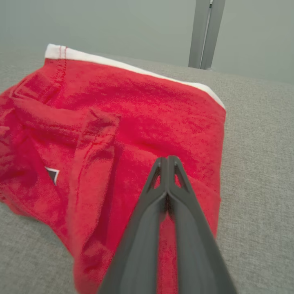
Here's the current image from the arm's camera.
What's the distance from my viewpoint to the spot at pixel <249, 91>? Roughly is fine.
27 centimeters
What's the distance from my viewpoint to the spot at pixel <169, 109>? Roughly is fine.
14 centimeters
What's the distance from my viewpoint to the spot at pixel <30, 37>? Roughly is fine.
70 centimeters
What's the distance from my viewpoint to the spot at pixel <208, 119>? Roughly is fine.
14 centimeters
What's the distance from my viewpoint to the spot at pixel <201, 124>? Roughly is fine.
13 centimeters
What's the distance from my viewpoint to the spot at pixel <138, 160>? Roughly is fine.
12 centimeters
